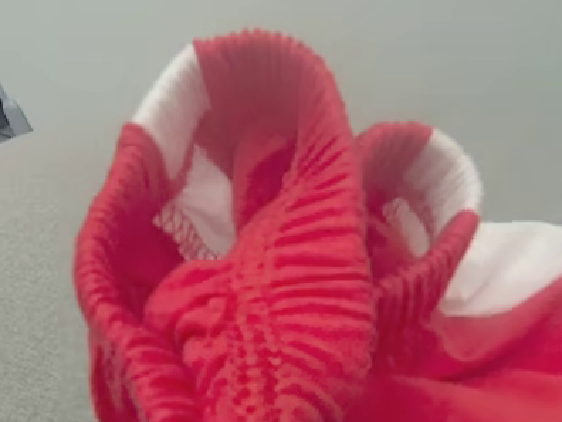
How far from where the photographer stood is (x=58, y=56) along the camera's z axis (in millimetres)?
976

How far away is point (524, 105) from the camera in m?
0.633

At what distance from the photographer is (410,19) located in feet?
2.150

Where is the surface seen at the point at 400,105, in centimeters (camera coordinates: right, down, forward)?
(11.4, -10.0, 70.6)

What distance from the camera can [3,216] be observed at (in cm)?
48.3

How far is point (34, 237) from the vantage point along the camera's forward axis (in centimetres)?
43.0

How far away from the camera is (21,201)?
0.498 metres

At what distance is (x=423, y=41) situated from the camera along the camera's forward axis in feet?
2.160

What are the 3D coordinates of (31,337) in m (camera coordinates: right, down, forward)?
(-0.121, 0.061, 0.324)

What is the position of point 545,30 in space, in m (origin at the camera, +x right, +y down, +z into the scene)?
(0.211, -0.143, 0.593)

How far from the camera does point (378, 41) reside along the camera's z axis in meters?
0.686

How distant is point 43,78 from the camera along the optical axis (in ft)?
3.336
